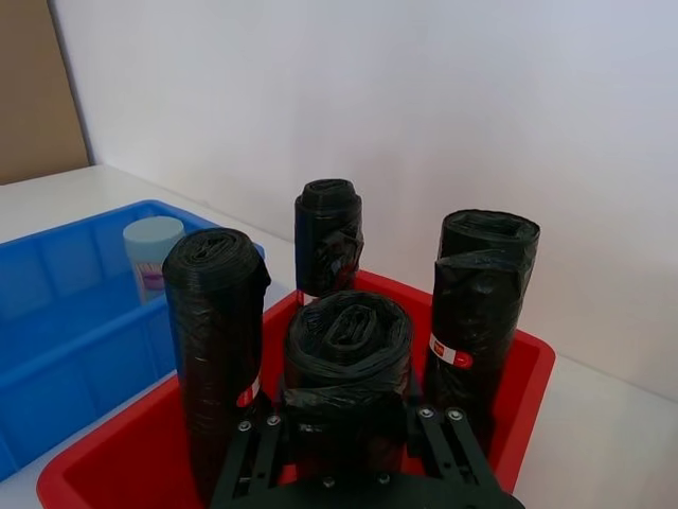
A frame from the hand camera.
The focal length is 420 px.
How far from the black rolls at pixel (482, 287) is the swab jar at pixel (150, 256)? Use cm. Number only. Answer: 27.1
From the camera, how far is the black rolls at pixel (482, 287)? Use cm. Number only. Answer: 19.8
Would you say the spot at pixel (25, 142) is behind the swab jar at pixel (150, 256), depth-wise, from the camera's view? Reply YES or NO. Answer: YES
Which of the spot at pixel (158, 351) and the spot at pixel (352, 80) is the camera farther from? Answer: spot at pixel (352, 80)
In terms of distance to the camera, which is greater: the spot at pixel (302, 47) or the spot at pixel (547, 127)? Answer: spot at pixel (302, 47)
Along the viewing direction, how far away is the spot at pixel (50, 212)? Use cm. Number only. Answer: 56.4
